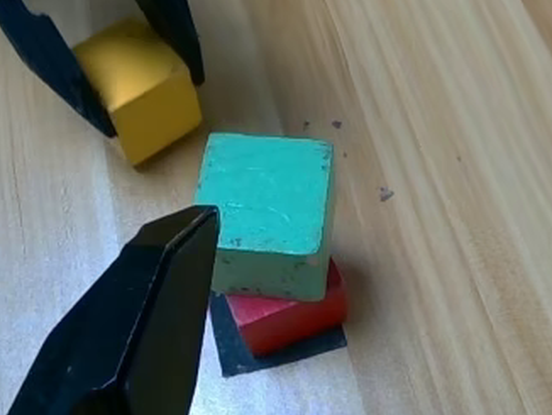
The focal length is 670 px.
The scene depth at the point at column 0, row 44 is 0.354m.
The estimated depth of the green block seen at column 266, row 195 from the camera is 0.215m.
Checking the point at column 436, row 371 against the point at column 424, row 136, the one with less depth is the point at column 436, row 371.
From the lens, the point at column 510, row 368 is about 0.246m away.
Measured from the camera, the point at column 483, row 231 sits behind the point at column 305, row 212 by 0.065m.
The point at column 542, row 63 has a depth from the camera of 0.317m.
The estimated distance from the point at column 0, row 44 to the point at column 483, row 231 is 0.257m.
